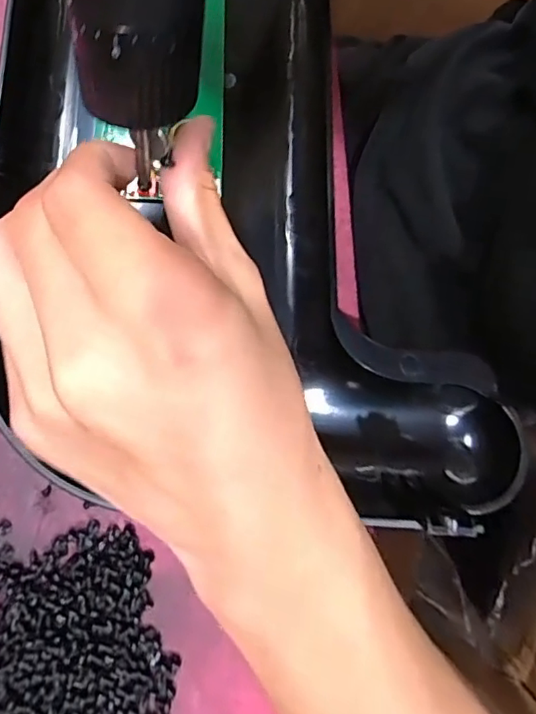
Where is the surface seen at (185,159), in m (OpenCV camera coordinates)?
(-0.026, -0.065, 0.160)

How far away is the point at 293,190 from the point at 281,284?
4.3 cm

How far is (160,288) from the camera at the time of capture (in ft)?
0.40

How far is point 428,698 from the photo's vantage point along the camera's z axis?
0.21 m

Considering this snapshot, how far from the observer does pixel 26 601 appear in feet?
0.80

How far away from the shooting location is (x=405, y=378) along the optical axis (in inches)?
9.51

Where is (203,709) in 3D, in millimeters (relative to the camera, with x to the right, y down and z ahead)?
(-31, 121, 263)

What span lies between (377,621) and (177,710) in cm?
10.8

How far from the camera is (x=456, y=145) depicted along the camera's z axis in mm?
402

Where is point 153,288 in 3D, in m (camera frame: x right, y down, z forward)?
(-0.027, -0.018, 0.121)

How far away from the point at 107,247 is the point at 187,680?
0.646 feet

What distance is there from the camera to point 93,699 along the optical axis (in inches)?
9.87

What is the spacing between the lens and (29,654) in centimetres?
24.2

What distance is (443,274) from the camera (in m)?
0.43

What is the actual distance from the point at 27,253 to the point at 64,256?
1.5 centimetres

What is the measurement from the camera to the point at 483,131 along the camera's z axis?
0.39 m
